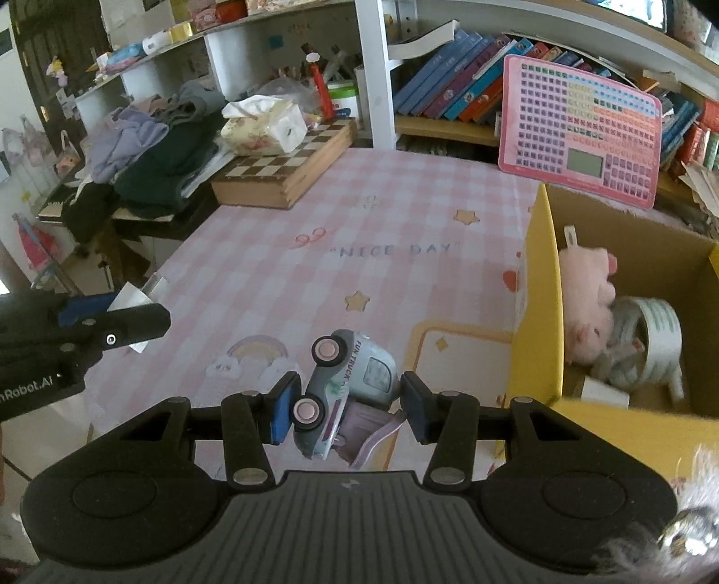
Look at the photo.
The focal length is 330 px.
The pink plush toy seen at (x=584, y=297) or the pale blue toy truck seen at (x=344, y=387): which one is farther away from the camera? pink plush toy
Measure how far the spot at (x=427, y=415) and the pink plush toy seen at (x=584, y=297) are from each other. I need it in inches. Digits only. 9.3
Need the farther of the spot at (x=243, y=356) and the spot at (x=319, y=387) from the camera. spot at (x=243, y=356)
